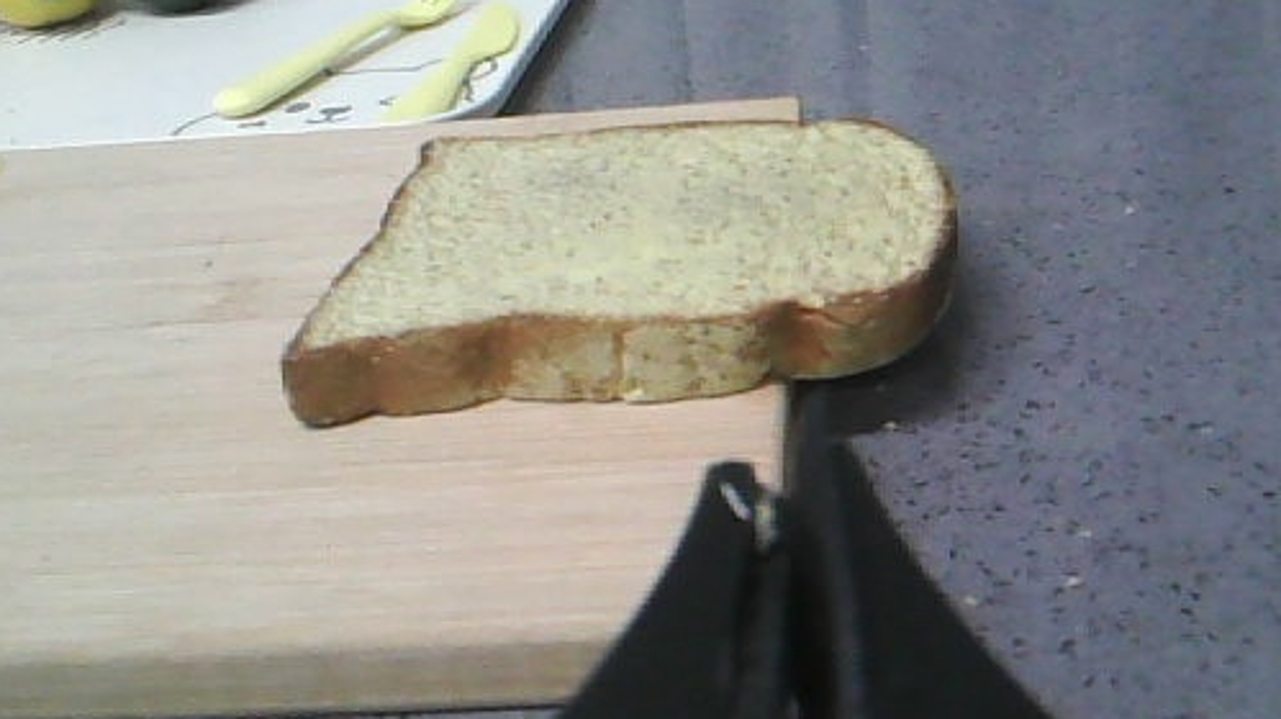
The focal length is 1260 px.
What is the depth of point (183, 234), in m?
0.36
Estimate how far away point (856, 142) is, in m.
0.33
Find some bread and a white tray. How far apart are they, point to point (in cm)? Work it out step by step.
Bread: at (637, 260), depth ~ 28.3 cm
White tray: at (103, 83), depth ~ 54.6 cm
Offset across the image ~ 26.2 cm
Depth offset = 54.6 - 28.3 = 26.3 cm
Straight-line distance = sqrt(offset across the image**2 + depth offset**2) = sqrt(26.2**2 + 26.3**2) = 37.1 cm
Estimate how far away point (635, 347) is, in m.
0.26
